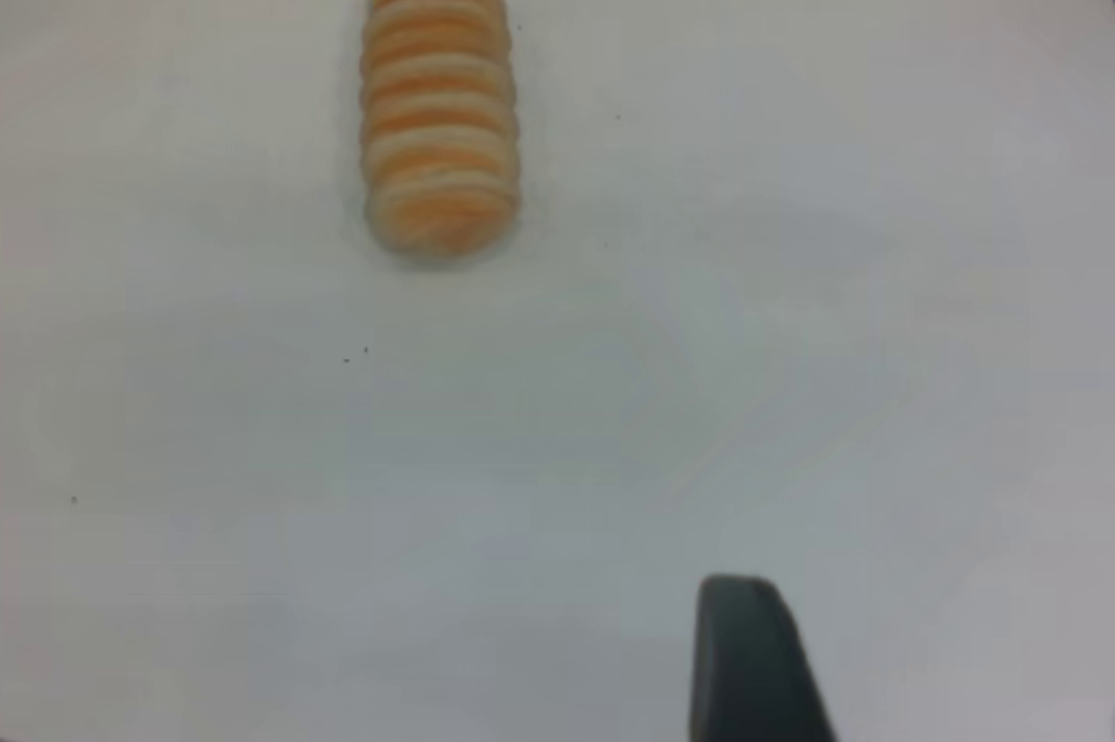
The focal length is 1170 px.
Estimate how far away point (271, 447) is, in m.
0.447
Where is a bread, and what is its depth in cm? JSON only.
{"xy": [439, 80], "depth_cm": 47.3}
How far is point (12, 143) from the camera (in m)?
0.506
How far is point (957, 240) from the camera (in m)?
0.497
